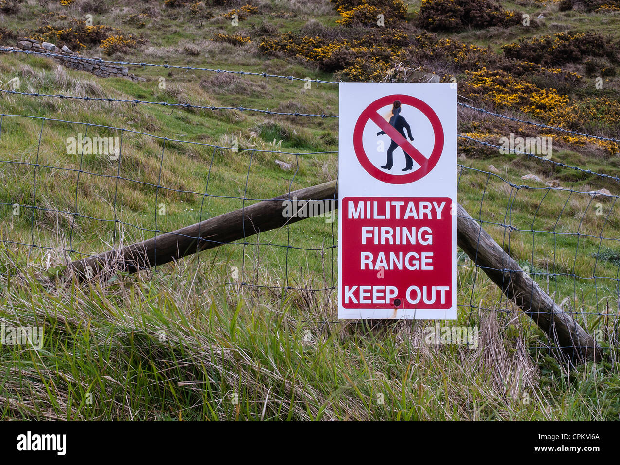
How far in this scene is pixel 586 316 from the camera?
3221 mm

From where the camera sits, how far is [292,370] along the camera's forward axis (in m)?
2.21

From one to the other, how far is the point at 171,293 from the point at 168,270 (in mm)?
469

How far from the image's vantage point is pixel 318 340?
2.46 m

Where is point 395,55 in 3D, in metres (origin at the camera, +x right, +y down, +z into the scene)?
(3.52, -7.25, 19.87)

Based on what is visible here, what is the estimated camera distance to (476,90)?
682 inches

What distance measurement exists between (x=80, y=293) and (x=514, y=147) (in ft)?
44.4

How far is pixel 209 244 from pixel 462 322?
62.6 inches

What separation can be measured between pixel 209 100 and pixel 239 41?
1023 centimetres

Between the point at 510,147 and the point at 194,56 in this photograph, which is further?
the point at 194,56

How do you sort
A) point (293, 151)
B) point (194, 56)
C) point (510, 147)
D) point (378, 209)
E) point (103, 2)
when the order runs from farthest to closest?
point (103, 2) → point (194, 56) → point (510, 147) → point (293, 151) → point (378, 209)

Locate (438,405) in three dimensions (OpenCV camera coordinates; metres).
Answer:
(0.58, 0.77, 2.17)

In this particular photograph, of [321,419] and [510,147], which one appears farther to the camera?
[510,147]

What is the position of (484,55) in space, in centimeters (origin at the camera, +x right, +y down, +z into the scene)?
(703, -712, 1954)

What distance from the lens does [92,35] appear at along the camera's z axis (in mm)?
21139

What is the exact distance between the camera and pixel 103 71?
51.5 ft

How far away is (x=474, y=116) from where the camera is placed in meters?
16.0

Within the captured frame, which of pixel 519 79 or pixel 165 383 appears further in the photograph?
pixel 519 79

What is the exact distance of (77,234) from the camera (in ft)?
14.0

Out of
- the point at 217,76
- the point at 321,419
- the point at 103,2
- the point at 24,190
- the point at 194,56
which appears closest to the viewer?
the point at 321,419

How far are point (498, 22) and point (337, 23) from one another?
7544 millimetres

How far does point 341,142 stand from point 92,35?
22524 millimetres

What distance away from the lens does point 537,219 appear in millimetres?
8491
